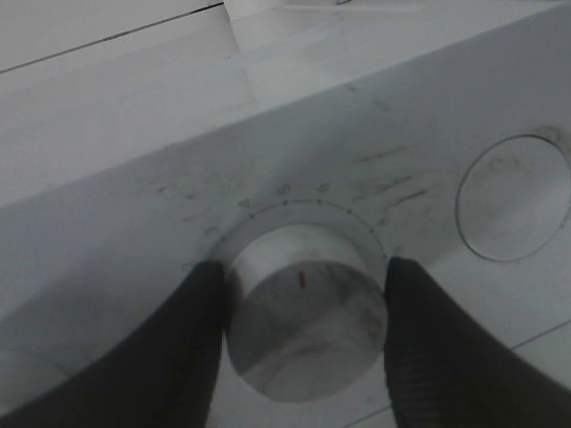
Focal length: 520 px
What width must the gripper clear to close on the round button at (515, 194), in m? 0.035 m or so.
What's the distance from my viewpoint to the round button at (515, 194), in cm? Roughly 14.0 cm from the viewpoint.
